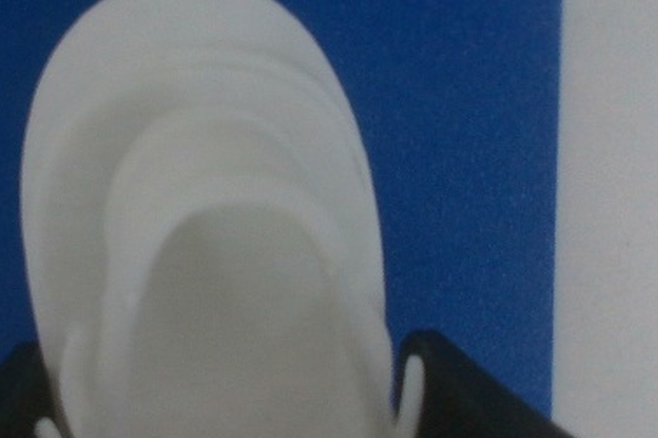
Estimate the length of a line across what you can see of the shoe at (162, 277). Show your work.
True span: about 6.3 cm
Opposite edges: (33, 307), (377, 229)
Span in pixels = sqrt((377 - 33)^2 + (307 - 229)^2) = 353 px
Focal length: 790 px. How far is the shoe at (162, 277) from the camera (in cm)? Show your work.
Distance from the camera = focal length * true span / span in pixels = 790 * 6.3 / 353 = 14.1 cm
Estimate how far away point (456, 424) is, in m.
0.095
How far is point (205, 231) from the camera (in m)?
0.140
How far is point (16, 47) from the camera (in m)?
0.131
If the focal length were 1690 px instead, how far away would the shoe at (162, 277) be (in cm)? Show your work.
Distance from the camera = focal length * true span / span in pixels = 1690 * 6.3 / 353 = 30.2 cm
